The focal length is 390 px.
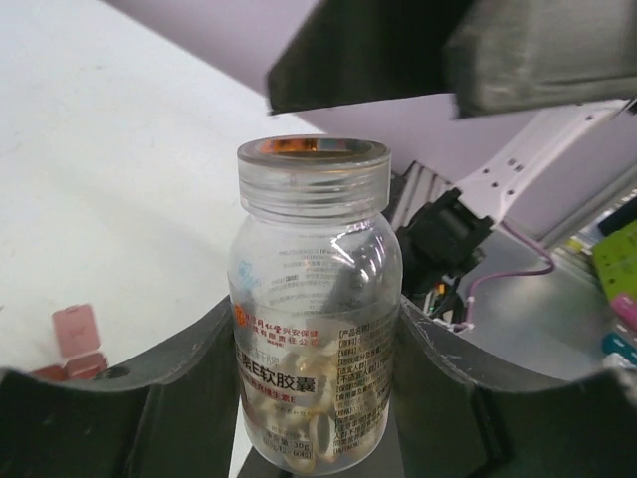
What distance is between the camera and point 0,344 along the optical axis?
0.317 m

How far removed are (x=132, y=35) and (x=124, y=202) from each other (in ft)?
1.326

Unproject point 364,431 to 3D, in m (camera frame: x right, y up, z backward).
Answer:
(0.013, -0.057, -0.117)

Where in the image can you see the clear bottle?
(314, 330)

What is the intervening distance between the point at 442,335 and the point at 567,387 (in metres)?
0.059

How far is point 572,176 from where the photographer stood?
2.244ft

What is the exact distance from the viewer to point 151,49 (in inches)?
26.43

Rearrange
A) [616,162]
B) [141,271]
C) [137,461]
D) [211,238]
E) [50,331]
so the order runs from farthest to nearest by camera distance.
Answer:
1. [616,162]
2. [211,238]
3. [141,271]
4. [50,331]
5. [137,461]

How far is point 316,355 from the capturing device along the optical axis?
10.4cm

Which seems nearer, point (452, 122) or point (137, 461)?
point (137, 461)

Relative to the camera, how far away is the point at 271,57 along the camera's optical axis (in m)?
0.730

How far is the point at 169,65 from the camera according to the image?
0.662 metres

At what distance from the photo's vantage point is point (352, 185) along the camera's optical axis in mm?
94

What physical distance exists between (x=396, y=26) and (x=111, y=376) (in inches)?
5.87

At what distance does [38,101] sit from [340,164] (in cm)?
57.2

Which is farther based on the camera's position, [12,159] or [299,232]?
[12,159]

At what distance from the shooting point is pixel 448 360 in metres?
0.086

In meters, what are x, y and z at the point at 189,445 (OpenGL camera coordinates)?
(-0.028, -0.044, -0.082)
